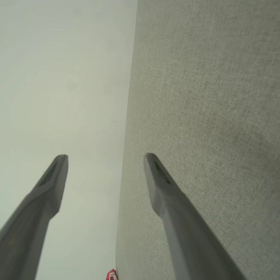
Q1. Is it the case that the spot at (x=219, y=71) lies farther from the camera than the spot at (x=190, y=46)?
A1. No

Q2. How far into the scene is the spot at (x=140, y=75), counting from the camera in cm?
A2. 35

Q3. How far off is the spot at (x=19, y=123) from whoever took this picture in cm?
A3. 55

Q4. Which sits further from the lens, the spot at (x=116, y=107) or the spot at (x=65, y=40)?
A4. spot at (x=116, y=107)

